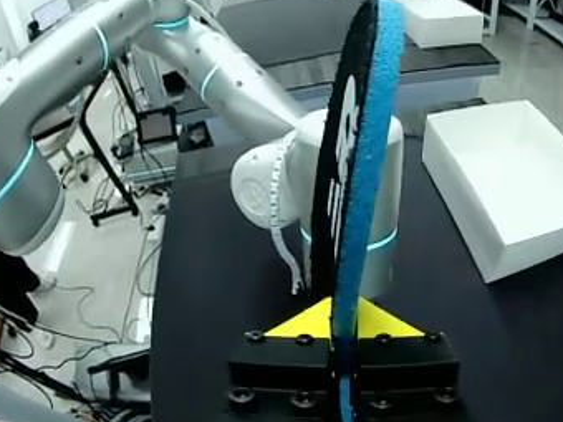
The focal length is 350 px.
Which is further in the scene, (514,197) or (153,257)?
(153,257)

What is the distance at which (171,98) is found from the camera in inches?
81.49

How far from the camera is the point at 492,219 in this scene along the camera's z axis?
508 mm

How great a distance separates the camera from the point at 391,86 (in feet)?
0.230

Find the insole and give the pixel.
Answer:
(346, 181)

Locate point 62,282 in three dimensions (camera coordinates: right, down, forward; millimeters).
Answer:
(-1384, 470, 1829)

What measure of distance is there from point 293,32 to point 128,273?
5.037 ft

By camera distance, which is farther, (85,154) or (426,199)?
(85,154)

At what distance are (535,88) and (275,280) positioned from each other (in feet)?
9.016

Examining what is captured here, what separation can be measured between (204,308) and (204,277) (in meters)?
0.076

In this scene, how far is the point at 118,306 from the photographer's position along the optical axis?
5.381ft

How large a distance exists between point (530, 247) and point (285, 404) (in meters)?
0.597

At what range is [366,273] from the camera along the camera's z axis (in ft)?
1.085

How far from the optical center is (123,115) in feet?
9.469

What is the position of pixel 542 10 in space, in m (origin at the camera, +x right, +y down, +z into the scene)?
(3.091, -2.415, 2.804)

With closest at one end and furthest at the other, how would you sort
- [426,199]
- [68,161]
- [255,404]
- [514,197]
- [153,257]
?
1. [255,404]
2. [514,197]
3. [426,199]
4. [153,257]
5. [68,161]

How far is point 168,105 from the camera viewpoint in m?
2.024

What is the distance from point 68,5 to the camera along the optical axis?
3.553 meters
